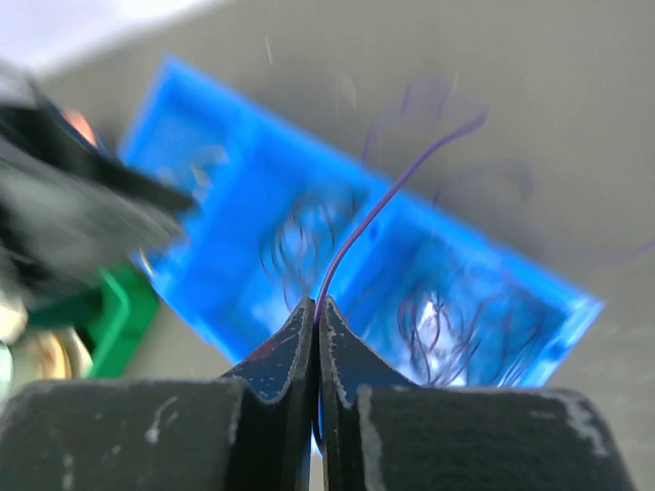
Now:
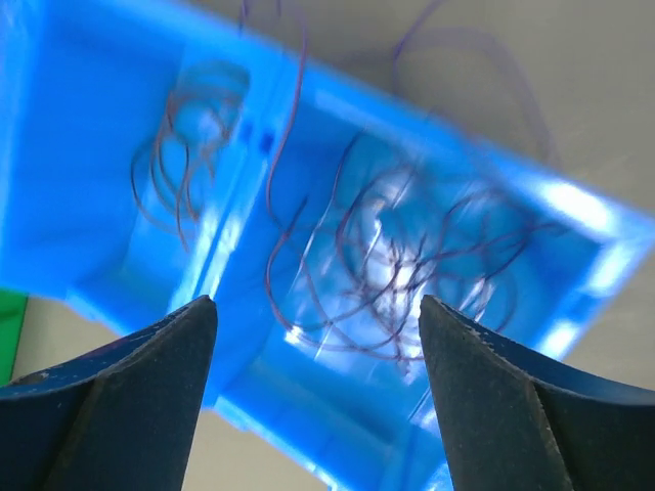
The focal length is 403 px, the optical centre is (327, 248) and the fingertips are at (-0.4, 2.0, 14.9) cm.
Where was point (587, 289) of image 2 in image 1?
[558, 342]
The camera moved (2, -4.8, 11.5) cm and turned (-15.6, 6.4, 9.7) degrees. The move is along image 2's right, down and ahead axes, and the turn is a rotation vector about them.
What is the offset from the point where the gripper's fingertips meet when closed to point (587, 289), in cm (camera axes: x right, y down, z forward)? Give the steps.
In image 1: (558, 342)
Lens distortion: small
With the camera's turn undone = (558, 342) rotated by (15.6, -6.4, -9.7) degrees = (502, 195)
Parallax in y = 195 − 289 = -94 px
Pixels from centre = 195 − 248 = -53 px
Depth = (focal length × move down − pixels from centre × move ahead) ÷ parallax = (403 × (-4.8) − (-53) × 11.5) ÷ (-94) = (-1934.4 − (-609.5)) ÷ (-94) = -1324.9 ÷ (-94) = 14.1 cm
Right of the camera ≈ 9.3 cm
Down from the camera ≈ 1.4 cm
Offset = (right, down, depth) − fingertips = (9.3, 1.4, 14.1) − (-0.4, 2.0, 14.9) = (9.7, -0.6, -0.8) cm
Is that point where the fingertips would close? no
